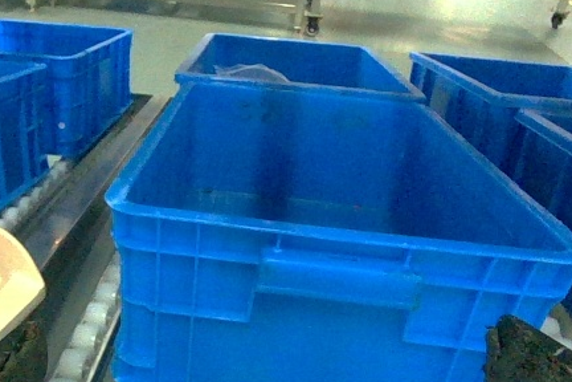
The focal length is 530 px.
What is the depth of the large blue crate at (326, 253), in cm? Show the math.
Real size ≈ 29.8 cm
Endpoints: (114, 226), (571, 284)
Apparent size = √((571 - 114)² + (284 - 226)²) = 461 px
Distance = focal length × real size / apparent size = 530 × 29.8 / 461 = 34.3 cm
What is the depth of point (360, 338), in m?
0.37
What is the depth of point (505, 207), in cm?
43.6
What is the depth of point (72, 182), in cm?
82.5
